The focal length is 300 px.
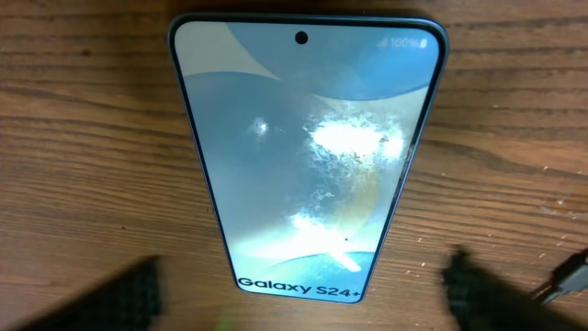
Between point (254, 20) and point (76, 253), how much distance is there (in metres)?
0.19

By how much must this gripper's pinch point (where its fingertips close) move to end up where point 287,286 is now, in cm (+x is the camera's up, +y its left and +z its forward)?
(-3.3, 0.3, 7.0)

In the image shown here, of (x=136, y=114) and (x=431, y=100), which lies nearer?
(x=431, y=100)

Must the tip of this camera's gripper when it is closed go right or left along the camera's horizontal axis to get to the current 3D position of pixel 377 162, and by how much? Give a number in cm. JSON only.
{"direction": "right", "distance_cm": 2.9}

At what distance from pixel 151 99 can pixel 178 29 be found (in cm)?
3.2

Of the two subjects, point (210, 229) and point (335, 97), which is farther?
point (210, 229)

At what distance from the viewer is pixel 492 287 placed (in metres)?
0.07

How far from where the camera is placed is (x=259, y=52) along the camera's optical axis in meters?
0.08

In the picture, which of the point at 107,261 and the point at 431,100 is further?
the point at 107,261

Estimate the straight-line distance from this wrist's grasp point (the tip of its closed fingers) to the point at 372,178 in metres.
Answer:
0.04

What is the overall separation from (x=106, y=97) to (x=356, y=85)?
0.289 feet

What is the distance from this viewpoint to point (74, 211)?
0.518 feet

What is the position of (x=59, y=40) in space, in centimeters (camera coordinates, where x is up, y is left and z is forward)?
(4.0, 7.5, 9.4)

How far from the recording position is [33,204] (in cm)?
15.7

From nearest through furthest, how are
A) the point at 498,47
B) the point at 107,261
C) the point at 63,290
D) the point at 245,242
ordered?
the point at 498,47 < the point at 245,242 < the point at 107,261 < the point at 63,290

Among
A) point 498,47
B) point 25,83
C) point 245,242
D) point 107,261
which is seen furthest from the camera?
point 107,261

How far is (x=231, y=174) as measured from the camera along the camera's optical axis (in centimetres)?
11.4

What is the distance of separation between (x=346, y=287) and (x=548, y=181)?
10.1 cm

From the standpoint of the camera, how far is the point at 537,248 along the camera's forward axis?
0.458ft

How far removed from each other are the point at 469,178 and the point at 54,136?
16.8 centimetres

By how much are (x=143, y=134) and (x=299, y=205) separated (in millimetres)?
67

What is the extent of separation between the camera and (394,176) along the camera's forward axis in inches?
4.21

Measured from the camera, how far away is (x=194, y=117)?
100mm

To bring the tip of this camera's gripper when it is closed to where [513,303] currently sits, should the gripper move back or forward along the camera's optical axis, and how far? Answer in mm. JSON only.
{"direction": "back", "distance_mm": 32}

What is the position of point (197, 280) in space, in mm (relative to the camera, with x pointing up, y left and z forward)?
(-76, 65, 198)

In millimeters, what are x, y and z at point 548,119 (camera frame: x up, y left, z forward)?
(15, -82, 95)

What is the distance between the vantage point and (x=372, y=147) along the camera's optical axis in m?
0.10
